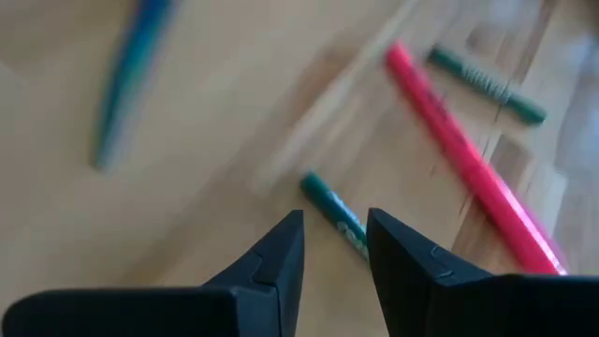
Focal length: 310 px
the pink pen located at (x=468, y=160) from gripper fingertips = 8 centimeters.
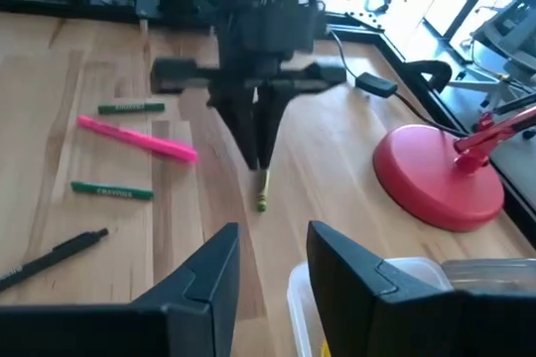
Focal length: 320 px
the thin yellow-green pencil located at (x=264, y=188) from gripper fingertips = 23 centimeters.
